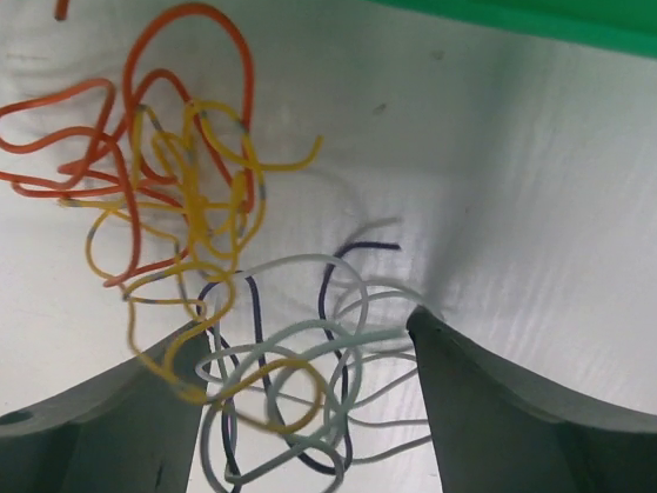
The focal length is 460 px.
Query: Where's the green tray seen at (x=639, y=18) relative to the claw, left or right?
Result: right
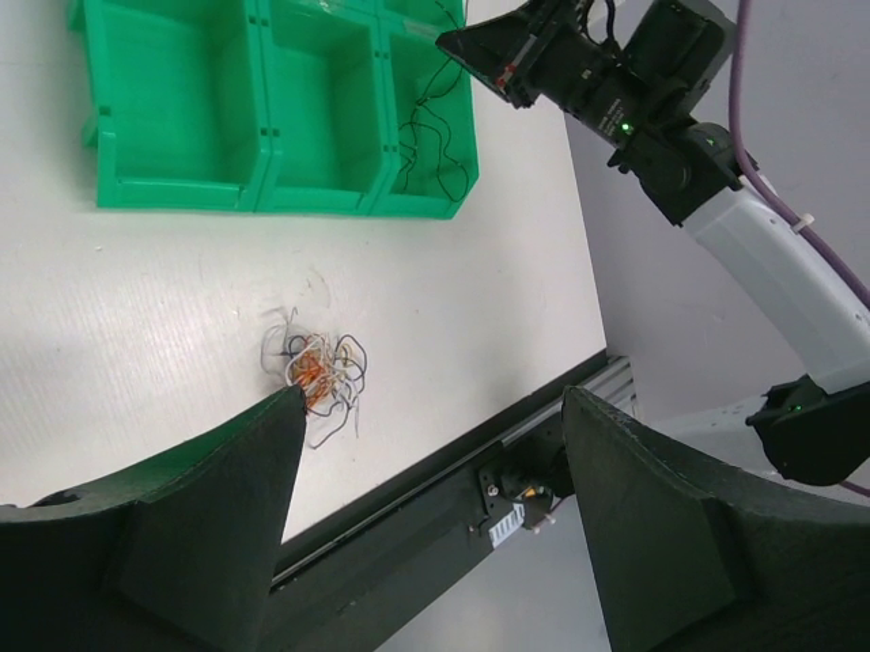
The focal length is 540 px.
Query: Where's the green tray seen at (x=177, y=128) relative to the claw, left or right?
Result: left
